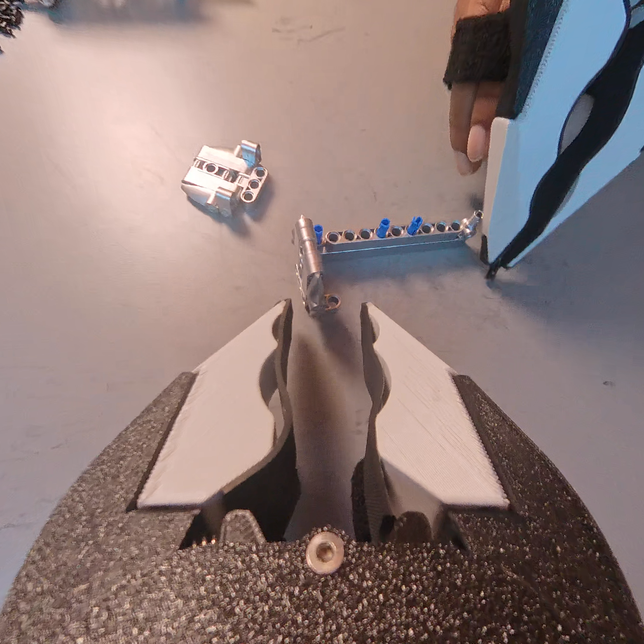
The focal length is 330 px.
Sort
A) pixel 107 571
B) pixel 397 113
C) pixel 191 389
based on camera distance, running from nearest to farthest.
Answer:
pixel 107 571 → pixel 191 389 → pixel 397 113

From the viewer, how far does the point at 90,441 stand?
0.459 feet

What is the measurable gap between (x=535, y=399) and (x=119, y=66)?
29.4 cm

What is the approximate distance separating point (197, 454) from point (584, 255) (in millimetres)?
227

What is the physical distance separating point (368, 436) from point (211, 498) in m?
0.089

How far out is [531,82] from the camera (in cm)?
12.2

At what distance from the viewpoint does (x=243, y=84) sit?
211 mm

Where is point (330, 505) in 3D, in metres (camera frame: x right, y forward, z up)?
(0.004, 0.138, -0.080)

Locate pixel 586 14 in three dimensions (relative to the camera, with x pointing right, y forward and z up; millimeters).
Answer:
(86, 113, 99)

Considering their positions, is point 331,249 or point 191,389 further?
point 331,249

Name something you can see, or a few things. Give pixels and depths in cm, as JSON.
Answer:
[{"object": "L-shaped beam assembly", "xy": [381, 237], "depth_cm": 17.0}, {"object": "grey table", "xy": [107, 332], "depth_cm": 15.5}, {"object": "loose grey block", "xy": [225, 180], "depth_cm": 17.8}]

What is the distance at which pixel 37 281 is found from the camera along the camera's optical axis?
16.1 cm

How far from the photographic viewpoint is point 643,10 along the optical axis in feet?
0.426

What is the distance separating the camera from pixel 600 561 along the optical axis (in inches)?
2.01

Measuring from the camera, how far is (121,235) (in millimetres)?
172

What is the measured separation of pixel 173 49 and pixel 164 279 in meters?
0.152

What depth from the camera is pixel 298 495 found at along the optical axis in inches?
5.46

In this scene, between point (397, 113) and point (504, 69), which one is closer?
point (504, 69)
